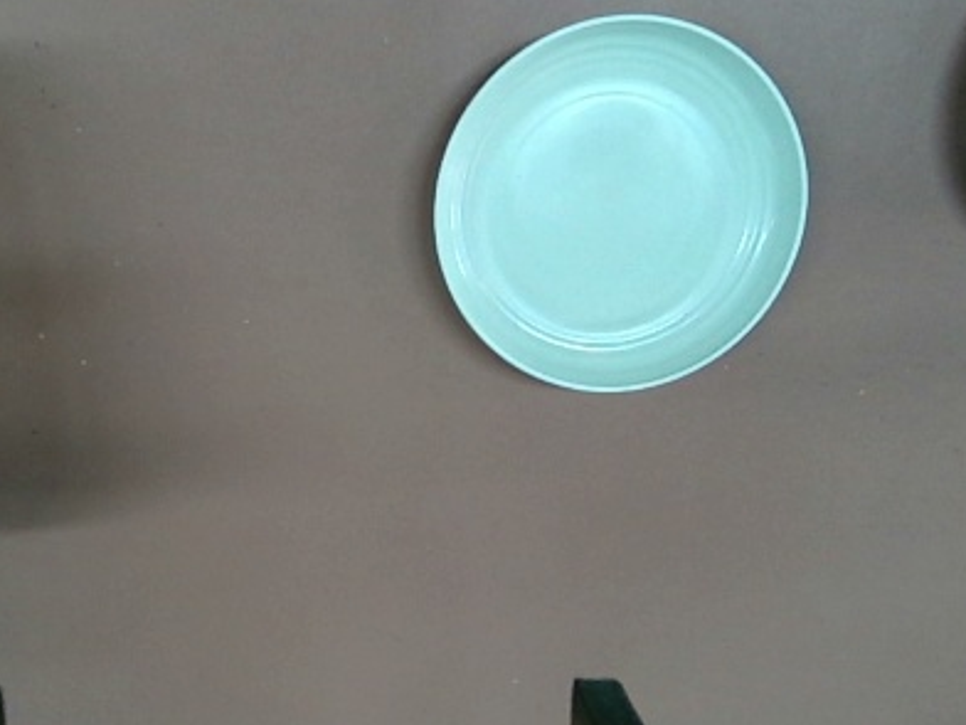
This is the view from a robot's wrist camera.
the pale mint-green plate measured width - 19.8 cm
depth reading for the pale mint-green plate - 51.5 cm
